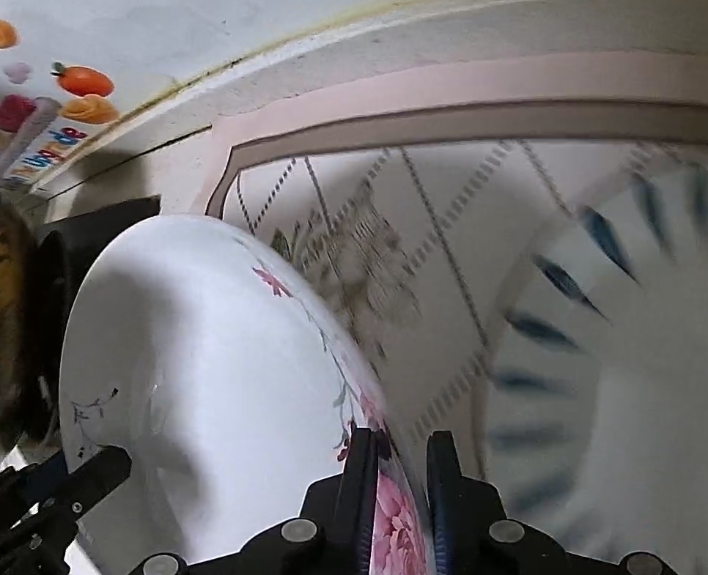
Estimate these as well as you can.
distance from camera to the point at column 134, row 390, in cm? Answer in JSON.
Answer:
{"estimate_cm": 21.6}
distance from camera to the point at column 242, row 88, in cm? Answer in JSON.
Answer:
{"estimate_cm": 30.9}
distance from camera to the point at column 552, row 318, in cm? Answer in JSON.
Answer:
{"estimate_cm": 19.2}
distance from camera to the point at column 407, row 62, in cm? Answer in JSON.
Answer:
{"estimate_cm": 24.6}
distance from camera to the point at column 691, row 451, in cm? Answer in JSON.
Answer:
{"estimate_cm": 14.1}
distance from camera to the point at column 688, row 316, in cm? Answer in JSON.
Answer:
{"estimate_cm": 15.4}
